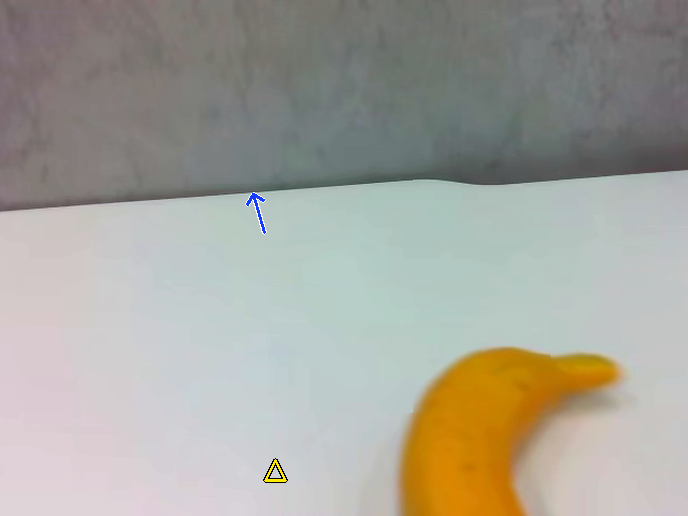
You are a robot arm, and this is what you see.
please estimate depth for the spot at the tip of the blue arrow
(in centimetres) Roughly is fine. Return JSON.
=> {"result_cm": 51}
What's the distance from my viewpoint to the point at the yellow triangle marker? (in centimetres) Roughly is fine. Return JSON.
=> {"result_cm": 26}
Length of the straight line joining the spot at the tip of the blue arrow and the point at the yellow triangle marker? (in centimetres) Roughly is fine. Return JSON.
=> {"result_cm": 29}
